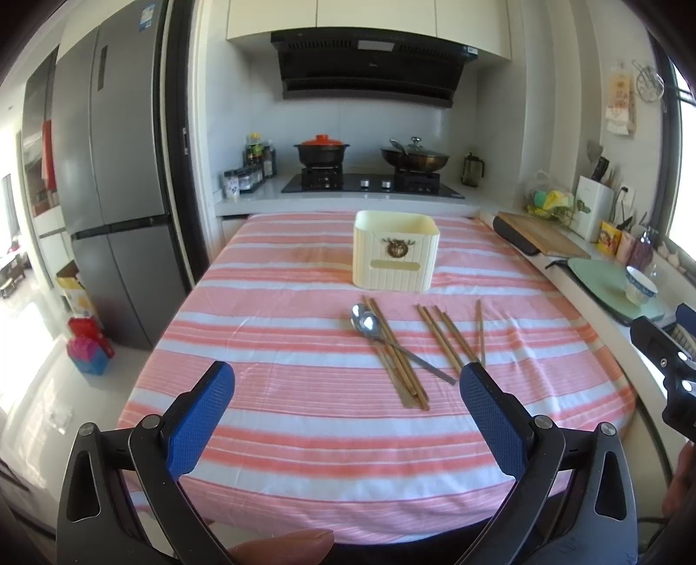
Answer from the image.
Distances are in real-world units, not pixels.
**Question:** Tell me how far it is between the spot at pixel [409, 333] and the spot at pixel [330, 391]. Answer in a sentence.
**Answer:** The distance separating the spot at pixel [409, 333] and the spot at pixel [330, 391] is roughly 16.9 cm.

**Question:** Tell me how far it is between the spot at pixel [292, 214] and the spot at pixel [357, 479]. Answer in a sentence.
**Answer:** The distance separating the spot at pixel [292, 214] and the spot at pixel [357, 479] is roughly 85.5 cm.

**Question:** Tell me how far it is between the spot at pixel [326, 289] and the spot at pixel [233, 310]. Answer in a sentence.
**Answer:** The distance separating the spot at pixel [326, 289] and the spot at pixel [233, 310] is roughly 18.5 cm.

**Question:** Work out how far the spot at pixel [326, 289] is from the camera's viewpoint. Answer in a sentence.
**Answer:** The picture puts the spot at pixel [326, 289] at a depth of 53.0 cm.

